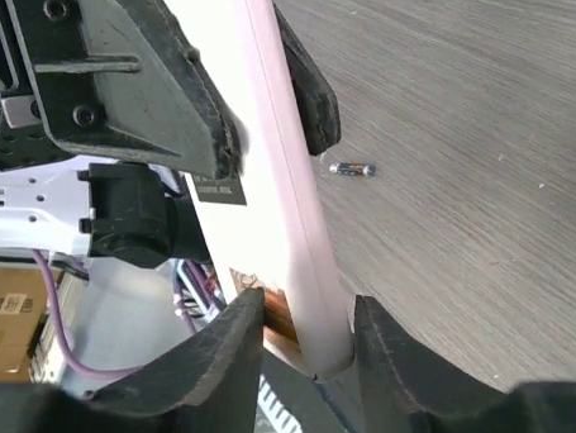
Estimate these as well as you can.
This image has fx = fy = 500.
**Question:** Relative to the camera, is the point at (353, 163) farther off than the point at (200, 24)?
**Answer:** Yes

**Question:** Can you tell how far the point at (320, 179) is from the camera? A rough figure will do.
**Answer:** 0.45 m

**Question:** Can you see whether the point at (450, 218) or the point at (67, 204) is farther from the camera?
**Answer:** The point at (67, 204)

